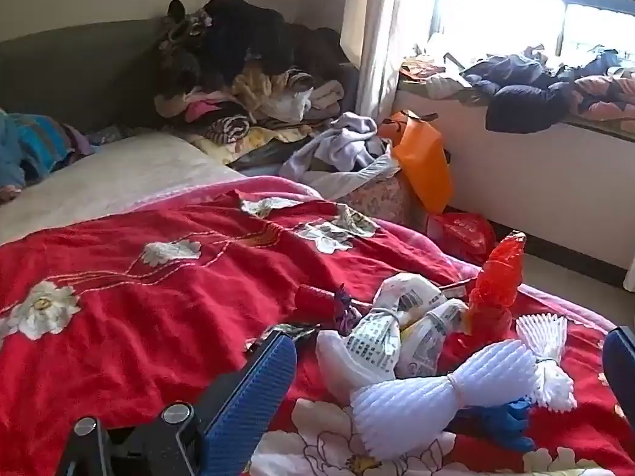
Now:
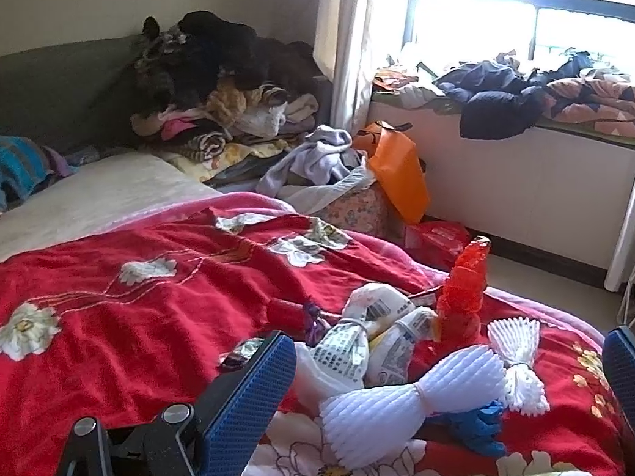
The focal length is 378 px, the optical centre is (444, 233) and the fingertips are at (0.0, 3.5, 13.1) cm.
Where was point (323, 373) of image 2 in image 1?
[355, 362]
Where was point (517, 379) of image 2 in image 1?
[546, 375]
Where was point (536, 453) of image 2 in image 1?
[561, 449]
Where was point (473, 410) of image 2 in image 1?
[503, 404]
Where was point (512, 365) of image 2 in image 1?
[540, 361]
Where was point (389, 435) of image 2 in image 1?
[420, 427]
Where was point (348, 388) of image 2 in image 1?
[380, 379]
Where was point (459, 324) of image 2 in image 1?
[491, 318]
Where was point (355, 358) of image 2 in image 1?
[387, 348]
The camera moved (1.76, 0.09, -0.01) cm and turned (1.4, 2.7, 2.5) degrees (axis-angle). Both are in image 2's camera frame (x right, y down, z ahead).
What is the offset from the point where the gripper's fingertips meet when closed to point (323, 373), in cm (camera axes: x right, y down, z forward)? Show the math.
In image 1: (355, 362)
Lens distortion: too large to triangulate
Depth ≈ 27.3 cm
Right of the camera ≈ -9.5 cm
Down from the camera ≈ 11.0 cm
Offset = (right, down, depth) − fingertips = (-9.5, 11.0, 27.3) − (0.0, 3.5, 13.1) = (-9.5, 7.5, 14.2) cm
Between the fingers? no
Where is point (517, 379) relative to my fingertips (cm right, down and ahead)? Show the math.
In image 1: (546, 375)
Lens distortion: too large to triangulate
Depth ≈ 31.8 cm
Right of the camera ≈ 6.6 cm
Down from the camera ≈ 13.1 cm
Offset = (right, down, depth) − fingertips = (6.6, 13.1, 31.8) − (0.0, 3.5, 13.1) = (6.6, 9.6, 18.7) cm
Between the fingers? no
